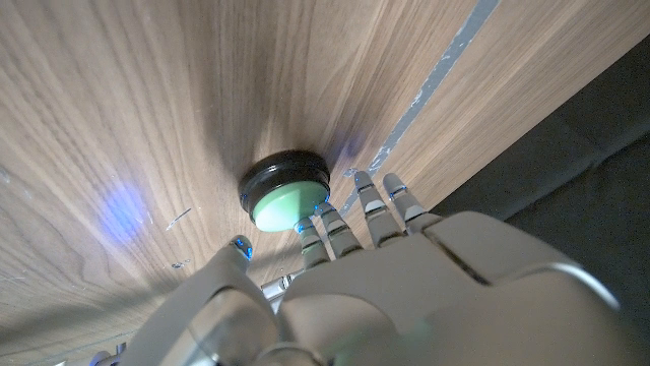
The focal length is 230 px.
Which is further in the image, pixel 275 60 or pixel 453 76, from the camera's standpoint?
pixel 453 76

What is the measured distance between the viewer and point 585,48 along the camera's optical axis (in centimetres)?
15.8

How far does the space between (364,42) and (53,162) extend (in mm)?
148

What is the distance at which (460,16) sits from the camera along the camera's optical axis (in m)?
0.111

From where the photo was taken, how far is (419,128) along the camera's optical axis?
16.4 centimetres

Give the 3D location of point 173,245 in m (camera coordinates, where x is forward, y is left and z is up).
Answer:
(0.173, 0.112, -0.040)

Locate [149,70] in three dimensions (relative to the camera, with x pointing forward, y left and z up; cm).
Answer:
(8.7, 6.5, 4.2)

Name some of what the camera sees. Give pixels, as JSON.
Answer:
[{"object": "button", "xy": [286, 196]}]

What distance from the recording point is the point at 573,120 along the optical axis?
0.780 feet

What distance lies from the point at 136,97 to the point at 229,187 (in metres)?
0.066

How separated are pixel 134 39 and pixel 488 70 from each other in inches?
7.24

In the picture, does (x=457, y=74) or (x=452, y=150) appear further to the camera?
(x=452, y=150)

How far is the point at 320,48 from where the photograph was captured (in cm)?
10.1

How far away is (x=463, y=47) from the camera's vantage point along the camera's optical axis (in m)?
0.125

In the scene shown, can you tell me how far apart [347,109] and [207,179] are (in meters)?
0.091

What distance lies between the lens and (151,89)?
9.2cm

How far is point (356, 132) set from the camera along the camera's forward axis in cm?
14.7

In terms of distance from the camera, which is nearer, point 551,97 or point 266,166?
point 266,166
